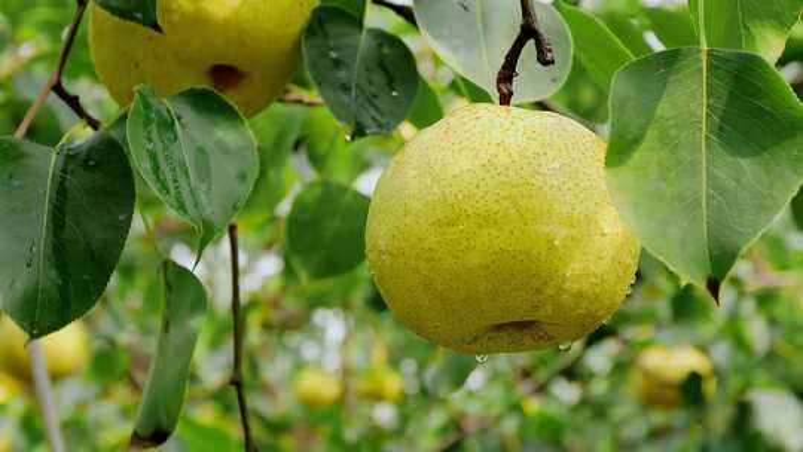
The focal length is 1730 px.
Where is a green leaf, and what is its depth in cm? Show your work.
Location: (194, 156)
Endpoints: (146, 86), (231, 220)
Apparent span = sqrt((231 - 146)^2 + (220 - 86)^2) = 159 px
Real span ≈ 5.6 cm
Distance from the camera = focal length * real span / apparent span = 1730 * 5.6 / 159 = 60.9 cm
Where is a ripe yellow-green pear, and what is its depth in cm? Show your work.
Location: (500, 232)
Endpoints: (372, 208), (637, 259)
Apparent span = sqrt((637 - 372)^2 + (259 - 208)^2) = 270 px
Real span ≈ 9.1 cm
Distance from the camera = focal length * real span / apparent span = 1730 * 9.1 / 270 = 58.3 cm
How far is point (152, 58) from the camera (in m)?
0.673
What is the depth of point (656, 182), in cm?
54.9
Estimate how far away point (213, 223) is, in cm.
59.9
